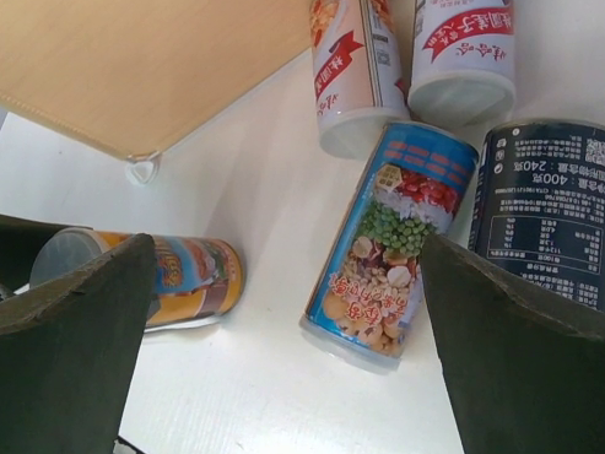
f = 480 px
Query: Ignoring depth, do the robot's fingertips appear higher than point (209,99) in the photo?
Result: No
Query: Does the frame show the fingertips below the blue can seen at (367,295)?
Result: No
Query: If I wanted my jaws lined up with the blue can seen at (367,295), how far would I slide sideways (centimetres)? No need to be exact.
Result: 4 cm right
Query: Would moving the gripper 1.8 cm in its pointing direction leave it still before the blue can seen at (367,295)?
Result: Yes
